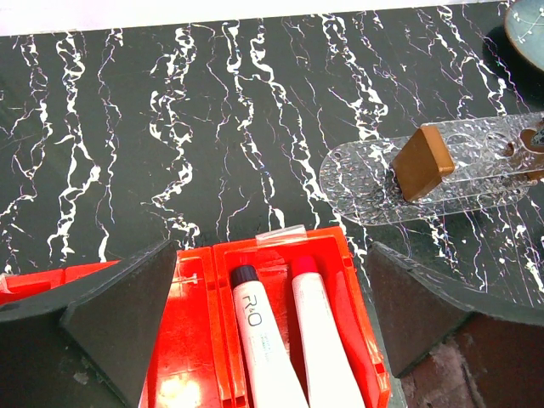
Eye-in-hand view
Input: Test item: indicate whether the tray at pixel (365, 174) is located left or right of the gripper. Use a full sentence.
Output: The lateral correction needed for the tray at pixel (365, 174) is to the right.
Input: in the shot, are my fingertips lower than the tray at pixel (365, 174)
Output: Yes.
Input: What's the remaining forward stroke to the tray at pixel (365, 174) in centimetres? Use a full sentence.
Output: The fingertips would come level with the tray at pixel (365, 174) after a forward move of 22.6 cm.
